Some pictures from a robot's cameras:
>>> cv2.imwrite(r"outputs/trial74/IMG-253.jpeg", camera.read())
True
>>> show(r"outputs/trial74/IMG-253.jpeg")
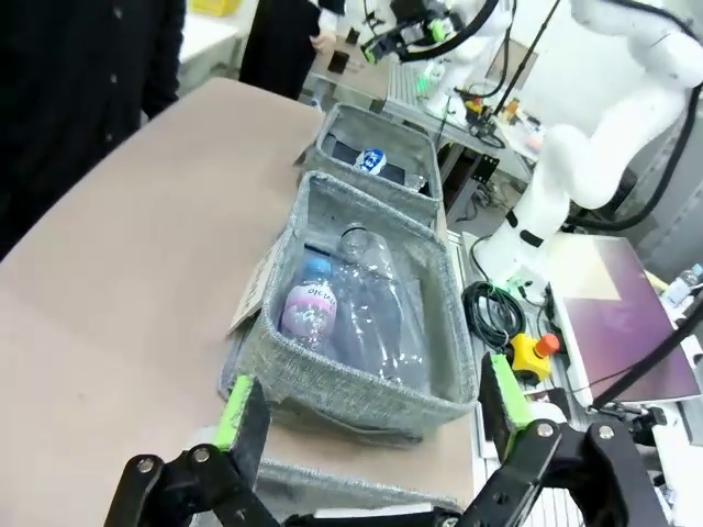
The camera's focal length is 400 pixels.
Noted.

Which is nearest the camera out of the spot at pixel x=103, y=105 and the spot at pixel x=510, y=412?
The closer one is the spot at pixel x=510, y=412.
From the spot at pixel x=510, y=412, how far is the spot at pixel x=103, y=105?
About 66.0 centimeters apart.
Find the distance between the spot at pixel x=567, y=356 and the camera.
Roughly 80.5 centimeters.
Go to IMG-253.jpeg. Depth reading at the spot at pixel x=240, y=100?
It's about 81.1 centimeters away.
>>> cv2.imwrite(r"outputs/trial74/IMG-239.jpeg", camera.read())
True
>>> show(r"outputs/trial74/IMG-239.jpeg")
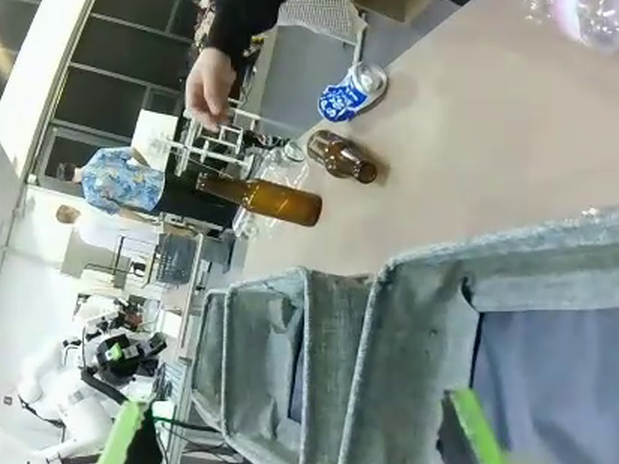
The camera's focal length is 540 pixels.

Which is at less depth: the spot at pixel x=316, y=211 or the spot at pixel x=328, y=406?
The spot at pixel x=328, y=406 sits closer.
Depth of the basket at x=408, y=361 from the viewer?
Around 43.5 centimeters.
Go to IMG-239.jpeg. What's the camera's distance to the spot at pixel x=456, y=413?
The camera is 12.6 centimeters from the spot at pixel x=456, y=413.
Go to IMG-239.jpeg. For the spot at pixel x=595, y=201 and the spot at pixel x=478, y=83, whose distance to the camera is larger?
It's the spot at pixel x=478, y=83.
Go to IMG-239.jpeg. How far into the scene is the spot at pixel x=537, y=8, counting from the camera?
Looks like 42.8 centimeters.
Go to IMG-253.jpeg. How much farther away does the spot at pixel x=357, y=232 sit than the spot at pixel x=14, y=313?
About 23.2 centimeters.
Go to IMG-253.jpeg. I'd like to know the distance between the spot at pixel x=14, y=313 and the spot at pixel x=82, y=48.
That's roughly 38.5 centimeters.
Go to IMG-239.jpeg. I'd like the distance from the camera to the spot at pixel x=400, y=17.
I'd estimate 273.7 centimeters.
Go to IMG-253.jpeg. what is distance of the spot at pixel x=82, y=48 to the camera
That's 41.7 centimeters.
